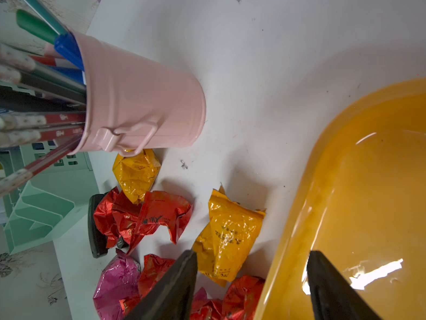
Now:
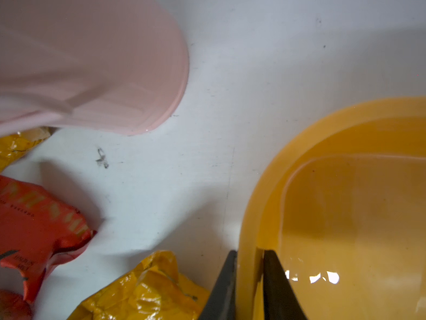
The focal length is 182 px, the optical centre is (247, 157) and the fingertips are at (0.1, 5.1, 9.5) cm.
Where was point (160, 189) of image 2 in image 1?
[213, 166]
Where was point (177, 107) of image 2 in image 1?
[205, 116]
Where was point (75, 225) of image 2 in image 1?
[182, 201]
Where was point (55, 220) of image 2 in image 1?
[173, 200]
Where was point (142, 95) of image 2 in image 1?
[183, 115]
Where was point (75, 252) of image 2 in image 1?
[186, 216]
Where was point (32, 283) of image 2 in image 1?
[172, 231]
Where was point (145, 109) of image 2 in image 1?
[188, 122]
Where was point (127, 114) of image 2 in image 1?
[180, 127]
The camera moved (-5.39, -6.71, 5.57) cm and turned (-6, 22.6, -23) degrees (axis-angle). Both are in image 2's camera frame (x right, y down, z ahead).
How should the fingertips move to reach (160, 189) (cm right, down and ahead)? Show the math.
Match in image 1: (213, 166)
Lens distortion: small
Corrected for the turn = (213, 166) rotated by (6, -22.6, 23) degrees = (133, 114)
Shift in y = 114 − 189 = -75 px
Pixels from centre = 114 − 157 = -43 px
Depth = (focal length × move down − pixels from centre × move ahead) ÷ shift = (182 × (-6.71) − (-43) × 5.57) ÷ (-75) = (-1221.22 − (-239.51)) ÷ (-75) = -981.71 ÷ (-75) = 13.1 cm
Right of the camera = (x − centre x) × depth ÷ focal length = (160 − 247) × 13.1 ÷ 182 = -6.3 cm
Down from the camera = (y − centre y) × depth ÷ focal length = (189 − 157) × 13.1 ÷ 182 = 2.3 cm
From the fingertips = (right, down, depth) − fingertips = (-6.3, 2.3, 13.1) − (0.1, 5.1, 9.5) = (-6.4, -2.8, 3.6) cm
Between the fingers? no
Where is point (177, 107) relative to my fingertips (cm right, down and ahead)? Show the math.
Match in image 1: (205, 116)
Lens distortion: small
Corrected for the turn = (205, 116) rotated by (6, -22.6, 23) degrees = (146, 54)
Shift in y = 54 − 107 = -53 px
Pixels from centre = 54 − 157 = -103 px
Depth = (focal length × move down − pixels from centre × move ahead) ÷ shift = (182 × (-6.71) − (-103) × 5.57) ÷ (-53) = (-1221.22 − (-573.71)) ÷ (-53) = -647.51 ÷ (-53) = 12.2 cm
Right of the camera ≈ -4.7 cm
Down from the camera ≈ -3.1 cm
From the fingertips = (right, down, depth) − fingertips = (-4.7, -3.1, 12.2) − (0.1, 5.1, 9.5) = (-4.8, -8.2, 2.7) cm
Between the fingers? no
